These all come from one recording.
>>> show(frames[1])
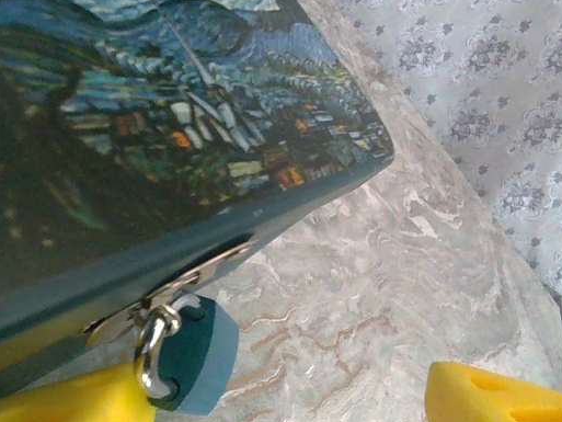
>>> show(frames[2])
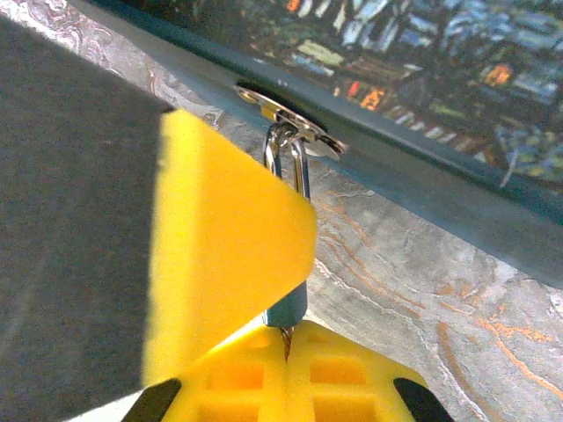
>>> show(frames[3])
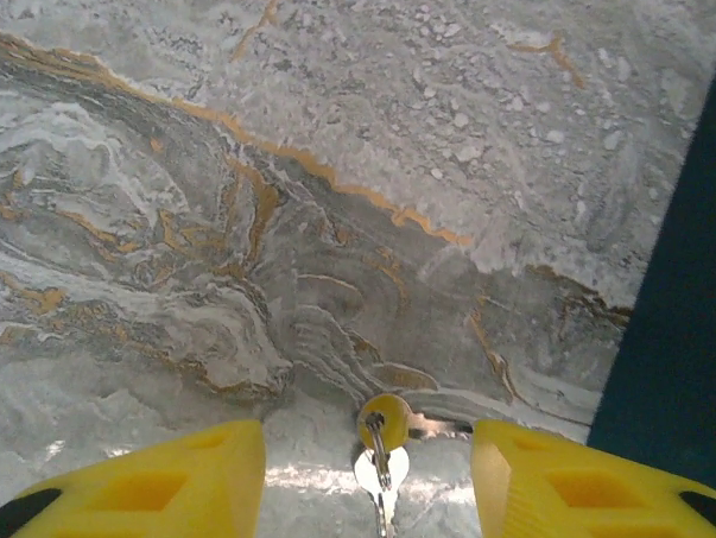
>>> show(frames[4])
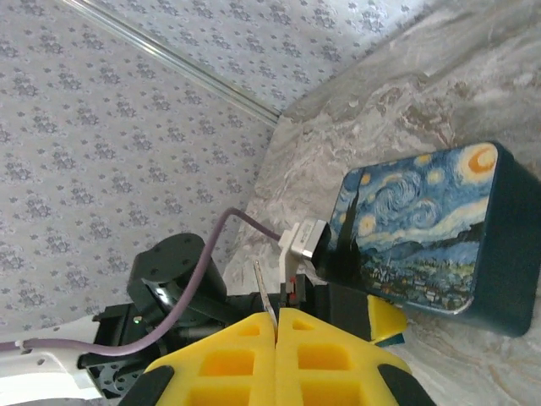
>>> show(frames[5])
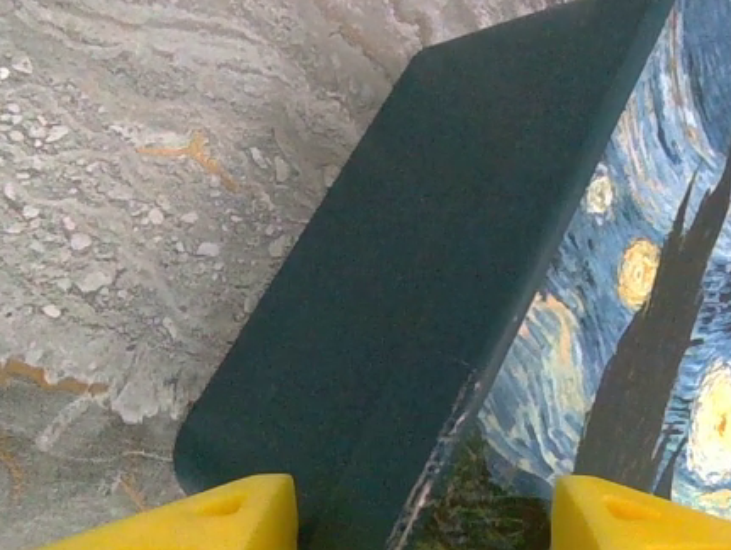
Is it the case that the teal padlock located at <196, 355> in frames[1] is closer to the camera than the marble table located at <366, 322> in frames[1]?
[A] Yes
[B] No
A
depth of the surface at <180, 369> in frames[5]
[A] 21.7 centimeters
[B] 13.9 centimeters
B
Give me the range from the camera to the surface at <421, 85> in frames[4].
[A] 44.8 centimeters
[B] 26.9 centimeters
A
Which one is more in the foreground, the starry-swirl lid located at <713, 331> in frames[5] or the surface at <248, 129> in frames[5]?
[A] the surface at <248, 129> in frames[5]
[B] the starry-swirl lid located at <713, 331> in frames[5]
B
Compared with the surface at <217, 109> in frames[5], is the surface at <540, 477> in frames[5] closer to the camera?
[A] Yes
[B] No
A
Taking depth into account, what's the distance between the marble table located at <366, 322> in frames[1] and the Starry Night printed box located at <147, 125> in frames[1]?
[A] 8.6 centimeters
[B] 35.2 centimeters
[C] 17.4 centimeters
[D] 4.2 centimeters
C
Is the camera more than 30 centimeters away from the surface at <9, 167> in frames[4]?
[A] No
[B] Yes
B
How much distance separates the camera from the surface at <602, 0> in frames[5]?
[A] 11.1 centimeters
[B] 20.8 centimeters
A
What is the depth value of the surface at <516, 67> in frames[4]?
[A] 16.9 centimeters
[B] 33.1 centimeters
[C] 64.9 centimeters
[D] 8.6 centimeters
B
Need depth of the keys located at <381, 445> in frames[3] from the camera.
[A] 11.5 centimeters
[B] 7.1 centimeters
A
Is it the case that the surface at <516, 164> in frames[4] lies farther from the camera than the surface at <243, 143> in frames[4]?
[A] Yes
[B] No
B
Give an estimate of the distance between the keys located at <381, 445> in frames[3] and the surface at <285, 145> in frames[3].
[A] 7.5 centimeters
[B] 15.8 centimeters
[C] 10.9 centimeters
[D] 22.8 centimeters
A
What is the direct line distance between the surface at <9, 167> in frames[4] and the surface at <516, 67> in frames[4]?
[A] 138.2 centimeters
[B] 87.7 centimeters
B
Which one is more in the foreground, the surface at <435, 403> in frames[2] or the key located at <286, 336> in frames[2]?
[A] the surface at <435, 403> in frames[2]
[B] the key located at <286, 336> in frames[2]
A
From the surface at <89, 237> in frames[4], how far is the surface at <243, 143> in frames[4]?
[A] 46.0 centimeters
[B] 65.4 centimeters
A
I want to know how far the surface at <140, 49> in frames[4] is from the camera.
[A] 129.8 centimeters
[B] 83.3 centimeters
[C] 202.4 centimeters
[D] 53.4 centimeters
B
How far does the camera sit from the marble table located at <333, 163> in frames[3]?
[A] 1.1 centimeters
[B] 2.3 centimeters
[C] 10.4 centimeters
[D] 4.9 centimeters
C
